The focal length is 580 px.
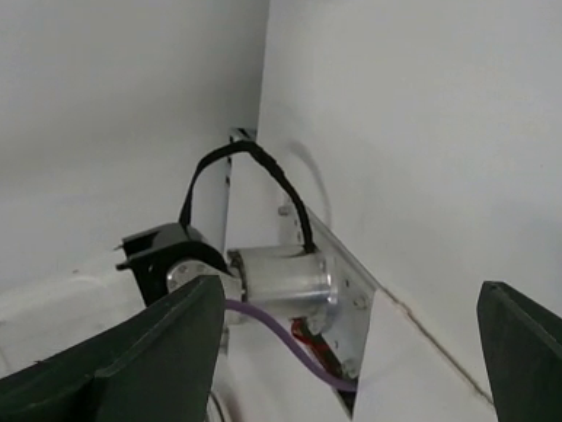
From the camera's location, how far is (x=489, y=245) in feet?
1.013

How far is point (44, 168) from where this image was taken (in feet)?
2.477

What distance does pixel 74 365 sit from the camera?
93mm

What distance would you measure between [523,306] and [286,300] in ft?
1.234

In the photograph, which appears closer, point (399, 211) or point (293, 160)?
point (399, 211)

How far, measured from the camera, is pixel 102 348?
10.1 cm

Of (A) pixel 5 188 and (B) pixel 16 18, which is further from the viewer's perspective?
(A) pixel 5 188

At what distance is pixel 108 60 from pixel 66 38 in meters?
0.051

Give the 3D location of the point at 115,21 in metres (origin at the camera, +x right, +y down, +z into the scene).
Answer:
(-0.197, -0.229, 0.720)

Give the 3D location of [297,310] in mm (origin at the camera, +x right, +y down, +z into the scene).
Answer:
(15, 86, 495)

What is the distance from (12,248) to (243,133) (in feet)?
1.078

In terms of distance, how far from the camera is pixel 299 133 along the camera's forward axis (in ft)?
1.880

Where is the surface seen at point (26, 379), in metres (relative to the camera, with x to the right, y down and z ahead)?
(-0.037, 0.025, 0.089)

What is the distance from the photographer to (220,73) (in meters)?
0.780

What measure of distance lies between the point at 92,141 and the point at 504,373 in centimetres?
71.5

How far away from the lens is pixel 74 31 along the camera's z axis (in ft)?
2.333

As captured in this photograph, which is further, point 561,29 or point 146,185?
point 146,185

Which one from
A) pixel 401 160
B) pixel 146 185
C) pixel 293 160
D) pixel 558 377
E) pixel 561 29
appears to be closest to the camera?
pixel 558 377

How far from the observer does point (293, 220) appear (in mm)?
566

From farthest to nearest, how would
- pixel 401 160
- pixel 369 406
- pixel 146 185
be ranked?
1. pixel 146 185
2. pixel 369 406
3. pixel 401 160

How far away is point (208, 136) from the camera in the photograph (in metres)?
0.807

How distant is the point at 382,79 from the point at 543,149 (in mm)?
171

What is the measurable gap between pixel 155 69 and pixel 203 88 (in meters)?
0.065
